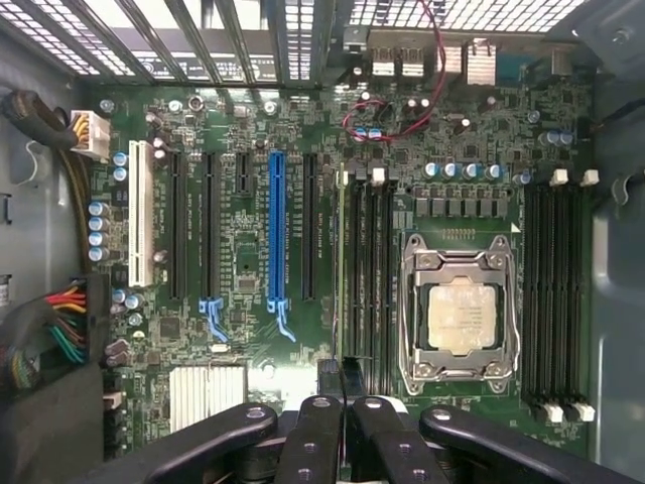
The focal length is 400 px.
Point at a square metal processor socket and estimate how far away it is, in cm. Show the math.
Position in the image: (458, 314)
Edge pixels: (462, 277), (462, 355)
Apparent size = 355 - 277 = 78 px
Physical size ≈ 4.9 cm
Distance from the camera = focal length · physical size / apparent size = 400 · 4.9 / 78 = 25.1 cm
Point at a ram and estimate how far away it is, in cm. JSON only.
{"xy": [339, 261], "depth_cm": 25.0}
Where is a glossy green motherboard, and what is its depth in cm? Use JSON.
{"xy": [243, 253], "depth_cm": 24.9}
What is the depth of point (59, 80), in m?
0.224
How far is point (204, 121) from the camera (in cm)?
24.7
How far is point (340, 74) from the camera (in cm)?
25.0
